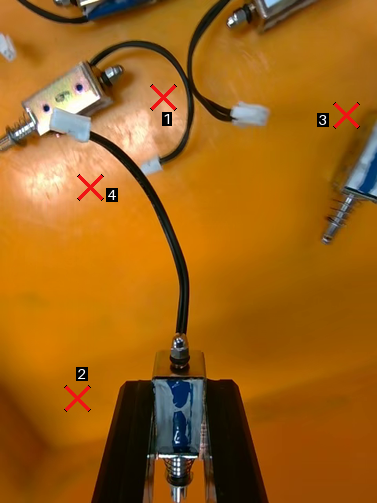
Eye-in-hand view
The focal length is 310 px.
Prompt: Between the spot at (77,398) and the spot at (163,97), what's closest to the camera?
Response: the spot at (163,97)

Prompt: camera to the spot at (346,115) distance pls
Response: about 4.7 in

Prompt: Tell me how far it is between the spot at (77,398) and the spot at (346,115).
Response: about 7.8 in

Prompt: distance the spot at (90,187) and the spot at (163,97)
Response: about 1.9 in

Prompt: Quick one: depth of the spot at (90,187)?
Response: about 5.4 in

